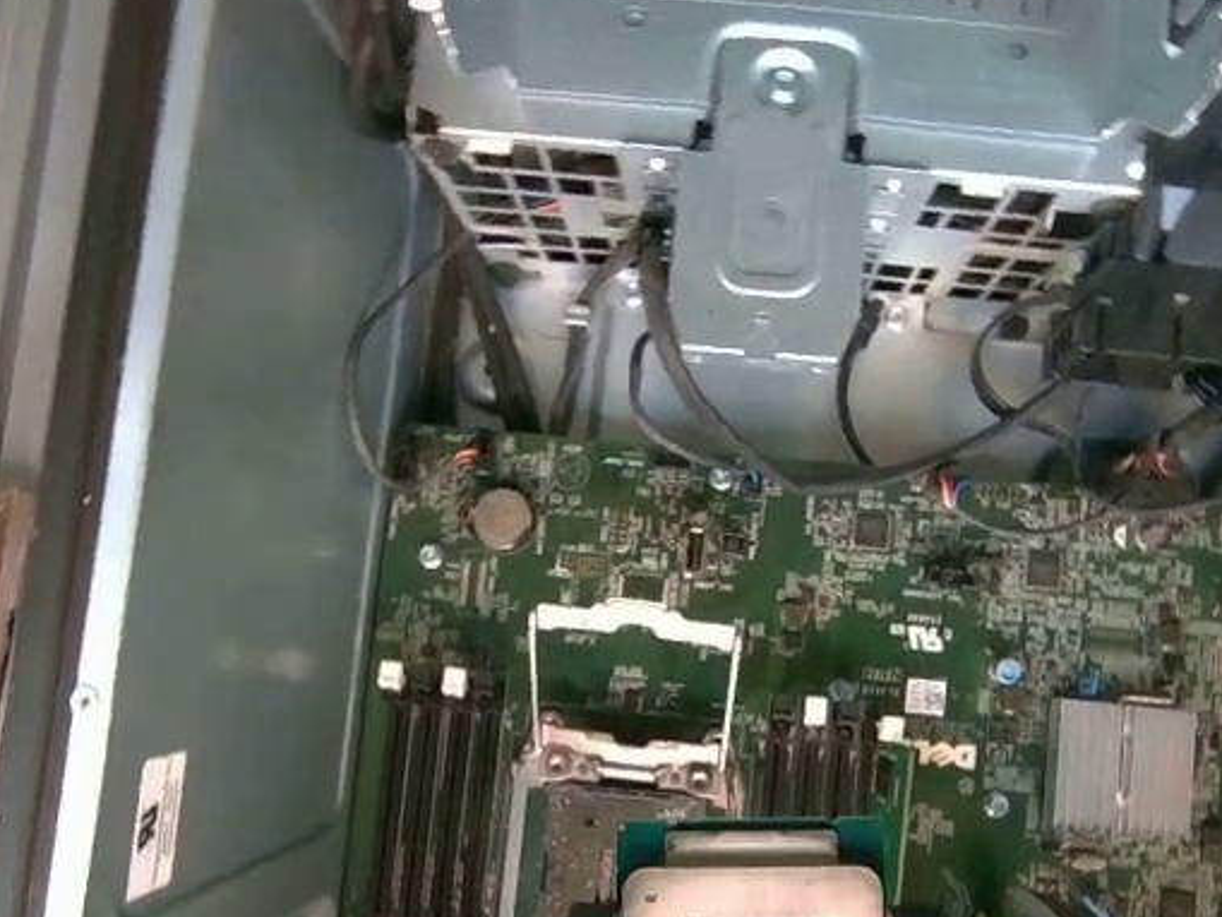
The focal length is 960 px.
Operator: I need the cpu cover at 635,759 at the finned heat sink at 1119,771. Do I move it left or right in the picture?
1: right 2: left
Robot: 1
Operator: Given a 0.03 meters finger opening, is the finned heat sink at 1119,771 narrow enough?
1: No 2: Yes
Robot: 1
